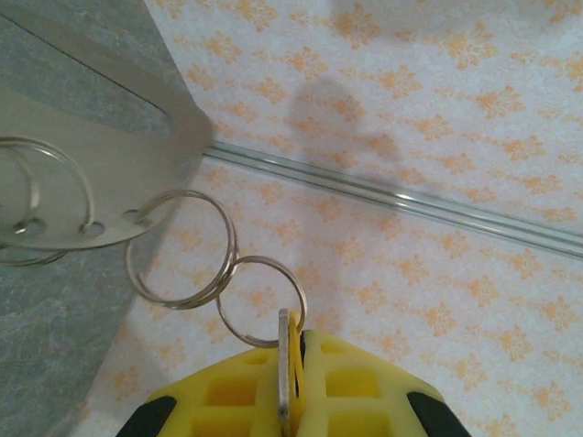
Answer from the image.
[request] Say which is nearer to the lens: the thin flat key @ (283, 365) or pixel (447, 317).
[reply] the thin flat key @ (283, 365)
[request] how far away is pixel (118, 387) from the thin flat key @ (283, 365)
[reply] 70.0 centimetres
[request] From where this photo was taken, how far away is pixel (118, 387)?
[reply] 63.2 centimetres
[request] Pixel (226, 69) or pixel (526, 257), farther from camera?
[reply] pixel (526, 257)
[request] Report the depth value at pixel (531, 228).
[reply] 64.6 centimetres
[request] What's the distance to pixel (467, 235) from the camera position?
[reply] 67.8 centimetres
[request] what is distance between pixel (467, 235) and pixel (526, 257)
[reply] 10.7 centimetres
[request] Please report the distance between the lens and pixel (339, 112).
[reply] 55.3 centimetres
